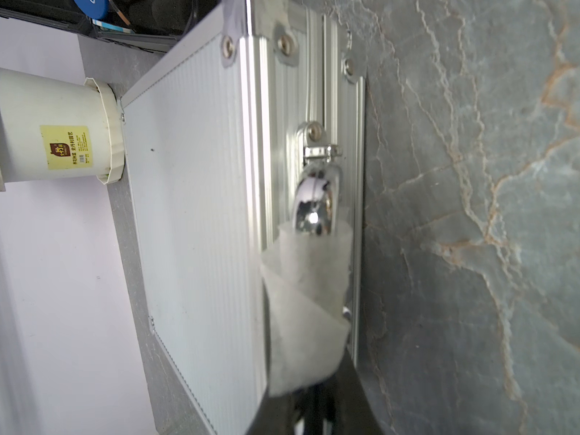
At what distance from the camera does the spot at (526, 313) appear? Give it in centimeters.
10.0 centimetres
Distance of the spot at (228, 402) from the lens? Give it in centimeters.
13.3 centimetres
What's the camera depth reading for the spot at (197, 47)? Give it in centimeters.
10.2 centimetres
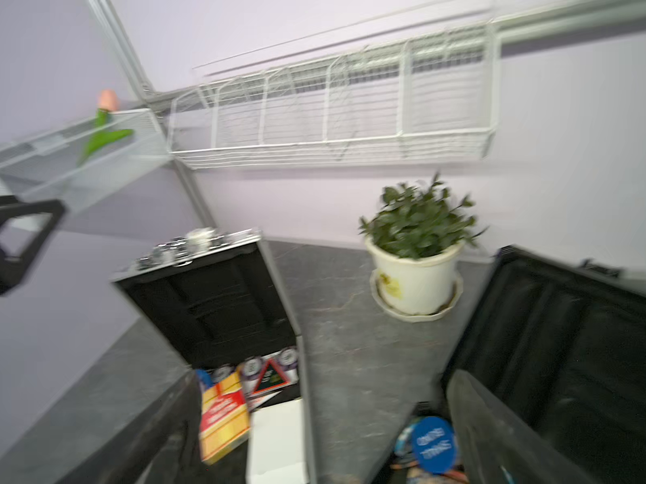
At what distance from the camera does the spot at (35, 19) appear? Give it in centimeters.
49.6 centimetres
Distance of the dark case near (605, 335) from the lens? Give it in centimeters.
30.4 centimetres
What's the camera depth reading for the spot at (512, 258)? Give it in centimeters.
36.7 centimetres
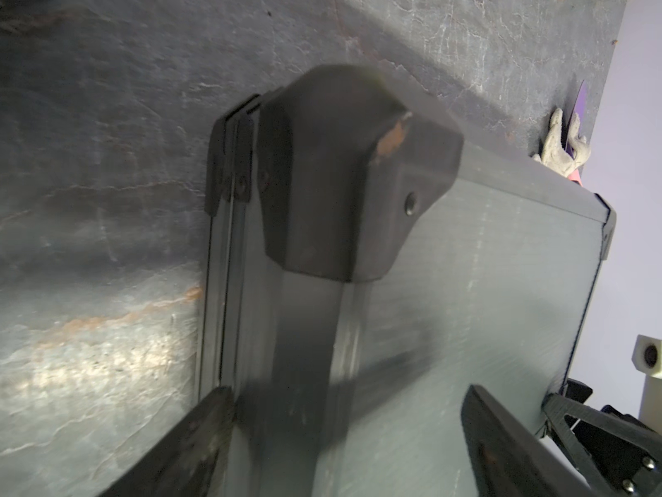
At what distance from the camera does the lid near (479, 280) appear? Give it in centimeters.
11.1 centimetres
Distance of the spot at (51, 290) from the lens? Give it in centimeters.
11.4 centimetres
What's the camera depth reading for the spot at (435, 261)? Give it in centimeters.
8.9 centimetres
